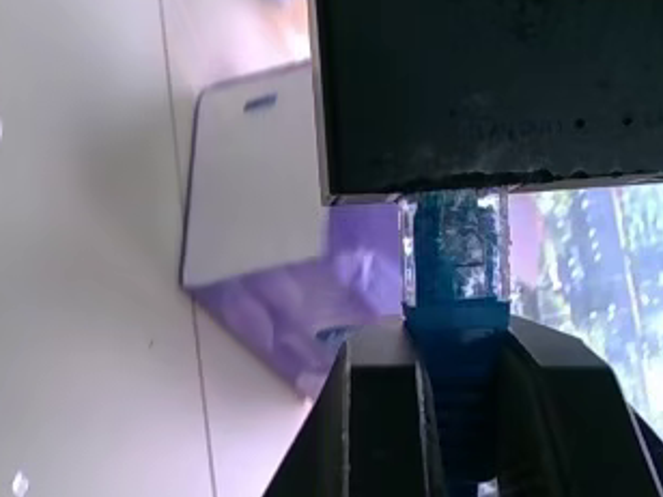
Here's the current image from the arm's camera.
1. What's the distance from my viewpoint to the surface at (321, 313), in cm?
Approximately 36.3 cm.
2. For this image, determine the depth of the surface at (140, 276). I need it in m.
Approximately 0.322 m.
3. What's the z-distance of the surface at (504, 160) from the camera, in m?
Approximately 0.082 m.
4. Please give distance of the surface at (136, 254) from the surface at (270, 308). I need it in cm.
Approximately 6.5 cm.
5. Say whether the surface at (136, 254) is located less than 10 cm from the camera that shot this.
No.
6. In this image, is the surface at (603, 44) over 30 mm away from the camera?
Yes.
